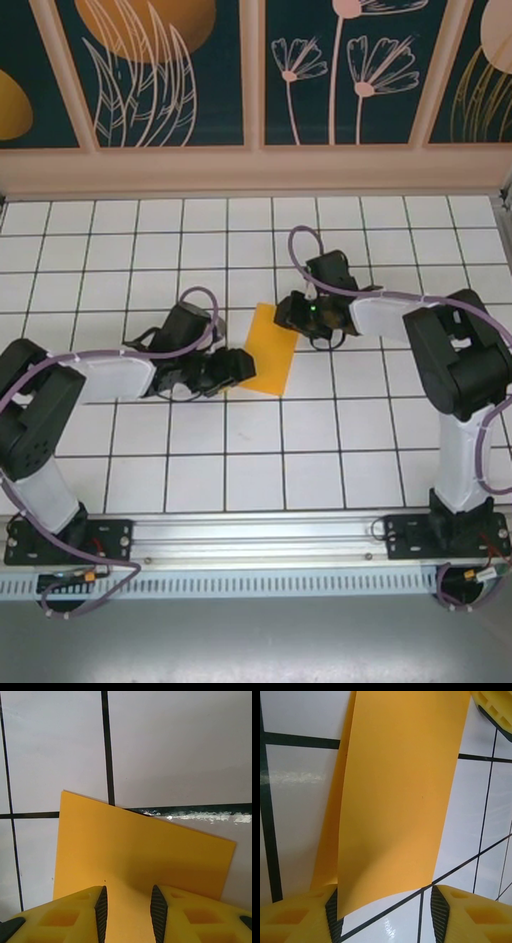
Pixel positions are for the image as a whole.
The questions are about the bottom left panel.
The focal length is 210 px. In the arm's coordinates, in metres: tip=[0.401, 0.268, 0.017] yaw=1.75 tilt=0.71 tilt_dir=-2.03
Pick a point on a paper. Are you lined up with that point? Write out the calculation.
Paper: pixel (137, 849)
Going straight down, the gripper lands at: (139, 890)
Gap right in the image ≈ 0.000 m
Gap up in the image ≈ 0.019 m
Image right, in the arm's axes = (cos(yaw), sin(yaw)) = (cos(1.75), sin(1.75)) = (-0.178, 0.984)
Image up, in the arm's axes = (-sin(yaw), cos(yaw)) = (-0.984, -0.178)
Move = gap right × image right + gap up × image up = 0.000 × (-0.178, 0.984) + 0.019 × (-0.984, -0.178) = (-0.019, -0.003) m
Goal = tip + move = (0.401, 0.268) + (-0.019, -0.003) = (0.382, 0.265) m
Distance to move = √((-0.019)² + (-0.003)²) = 0.019 m
Lined up (within 0.02 m)? 0.019 < 0.02, so yes
